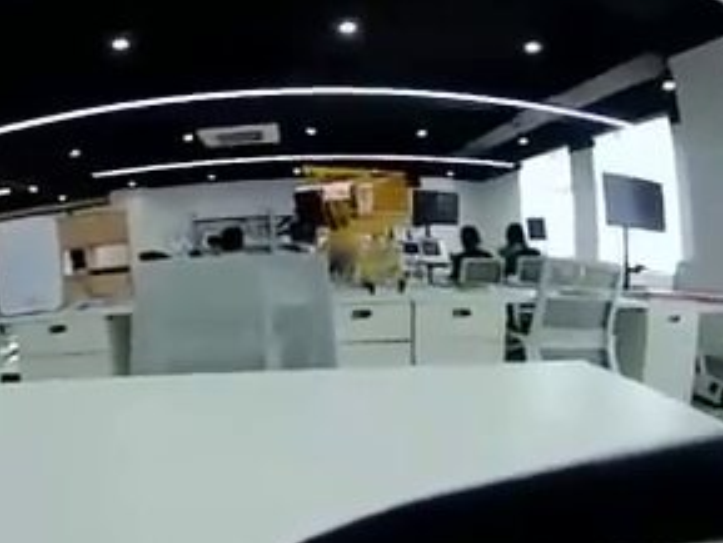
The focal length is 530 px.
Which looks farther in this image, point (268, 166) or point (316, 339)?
point (268, 166)

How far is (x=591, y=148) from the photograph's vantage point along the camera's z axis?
6237 mm

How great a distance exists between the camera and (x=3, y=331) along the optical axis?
1.836 metres

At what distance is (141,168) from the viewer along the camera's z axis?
4884 mm

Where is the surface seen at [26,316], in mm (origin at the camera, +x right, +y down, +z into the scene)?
(-1302, 136, 1772)

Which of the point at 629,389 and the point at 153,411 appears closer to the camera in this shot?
the point at 153,411

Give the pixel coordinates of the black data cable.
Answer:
[591, 499]

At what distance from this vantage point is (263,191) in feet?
17.159

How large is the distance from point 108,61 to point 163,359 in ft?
12.469

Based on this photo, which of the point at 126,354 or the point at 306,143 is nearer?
the point at 126,354

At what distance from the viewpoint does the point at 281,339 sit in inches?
45.04

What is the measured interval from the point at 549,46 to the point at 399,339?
3.546 m

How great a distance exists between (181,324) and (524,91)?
17.015 feet

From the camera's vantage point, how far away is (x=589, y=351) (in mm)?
2205

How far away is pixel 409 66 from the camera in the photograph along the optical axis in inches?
189.90

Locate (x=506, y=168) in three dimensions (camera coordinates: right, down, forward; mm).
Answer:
(1823, -1294, 6287)

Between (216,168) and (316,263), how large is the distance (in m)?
4.265

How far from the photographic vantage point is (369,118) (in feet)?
18.821
